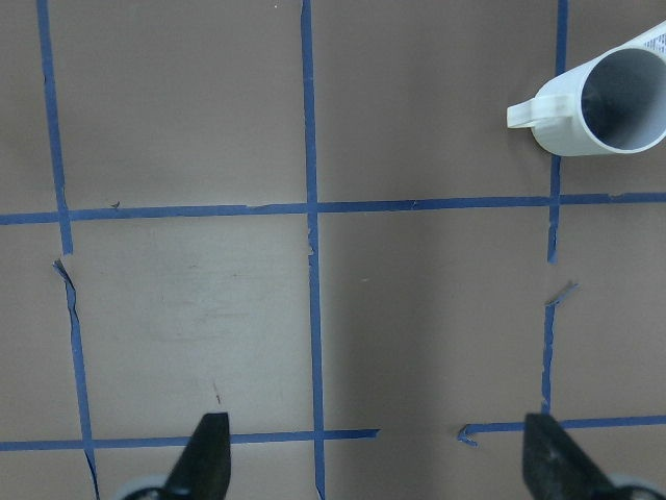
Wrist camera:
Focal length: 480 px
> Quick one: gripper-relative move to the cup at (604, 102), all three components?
right: 24.2 cm; up: 16.7 cm; forward: 31.3 cm
